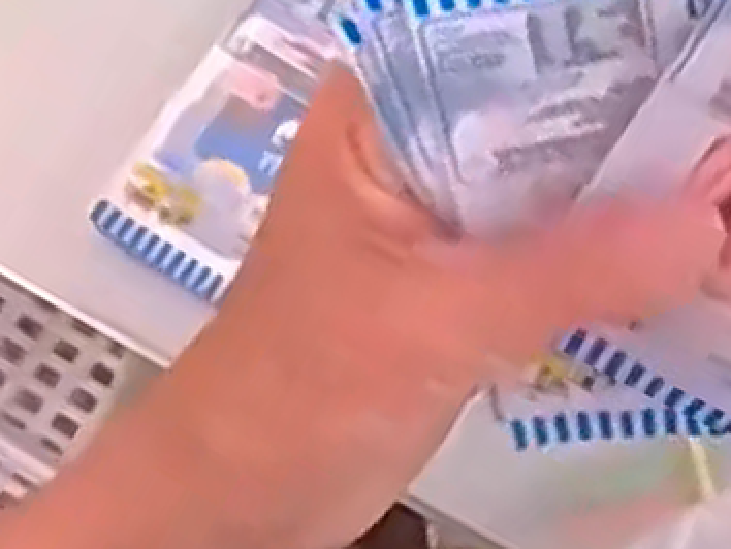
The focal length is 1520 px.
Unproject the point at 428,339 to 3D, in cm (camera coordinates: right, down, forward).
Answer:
(1.1, 1.2, 27.1)

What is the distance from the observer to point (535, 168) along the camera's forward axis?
0.874 ft

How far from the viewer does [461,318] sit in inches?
10.53

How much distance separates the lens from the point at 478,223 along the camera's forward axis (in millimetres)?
276

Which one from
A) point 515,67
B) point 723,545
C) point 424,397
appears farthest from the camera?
point 723,545

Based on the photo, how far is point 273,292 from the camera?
27.9 cm

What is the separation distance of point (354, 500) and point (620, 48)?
10.4 cm

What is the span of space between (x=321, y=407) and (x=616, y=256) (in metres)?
0.061

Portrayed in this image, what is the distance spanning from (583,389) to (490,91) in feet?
0.228

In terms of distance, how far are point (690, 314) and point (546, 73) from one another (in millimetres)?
51

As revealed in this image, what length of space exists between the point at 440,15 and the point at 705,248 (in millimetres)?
59

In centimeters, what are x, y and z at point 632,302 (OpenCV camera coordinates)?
(4.6, 0.5, 25.9)

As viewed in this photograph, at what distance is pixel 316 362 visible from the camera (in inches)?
10.86

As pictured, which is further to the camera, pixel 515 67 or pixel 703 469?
pixel 703 469

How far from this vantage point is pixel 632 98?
25.4cm

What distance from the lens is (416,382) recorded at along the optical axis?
0.274 metres

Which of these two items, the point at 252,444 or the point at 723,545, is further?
the point at 723,545

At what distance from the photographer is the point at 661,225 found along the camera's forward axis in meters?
0.253

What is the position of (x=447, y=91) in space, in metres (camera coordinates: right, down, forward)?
(0.014, -0.031, 0.255)

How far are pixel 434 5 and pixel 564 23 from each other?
0.021 m

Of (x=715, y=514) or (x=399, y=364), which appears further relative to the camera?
(x=715, y=514)

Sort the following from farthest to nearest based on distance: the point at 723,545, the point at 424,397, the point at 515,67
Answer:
the point at 723,545 > the point at 424,397 > the point at 515,67

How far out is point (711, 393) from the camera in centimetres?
27.5
